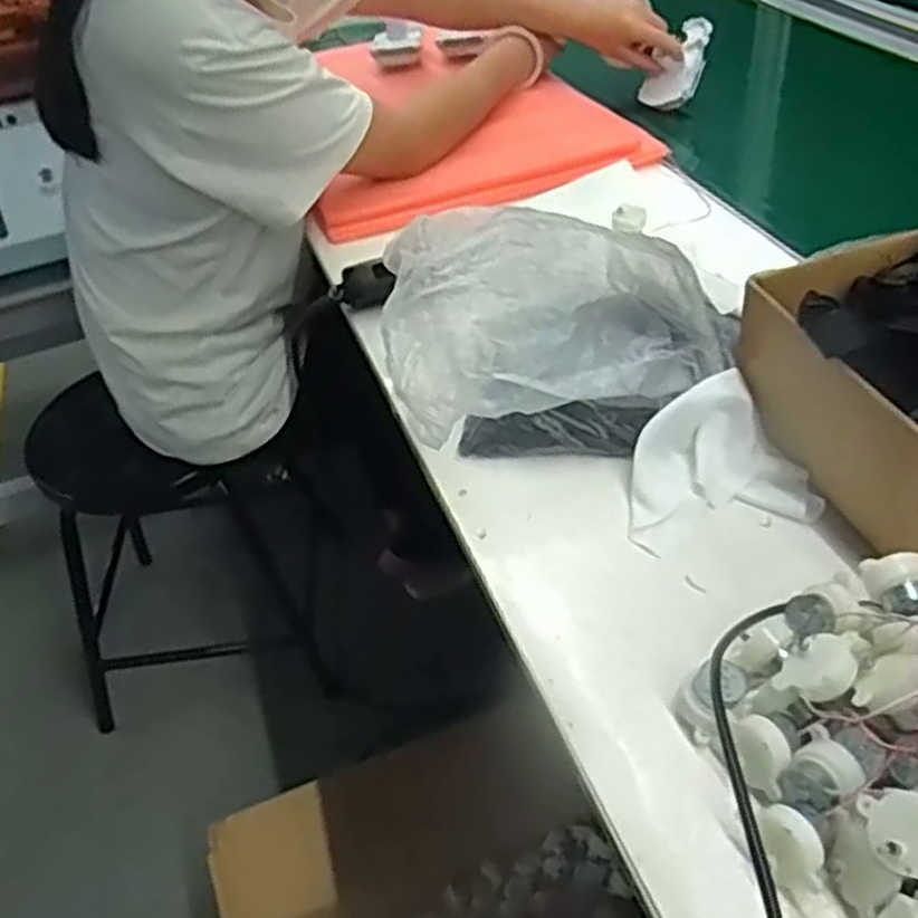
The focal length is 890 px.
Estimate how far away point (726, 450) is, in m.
0.542
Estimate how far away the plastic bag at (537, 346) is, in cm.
63.7
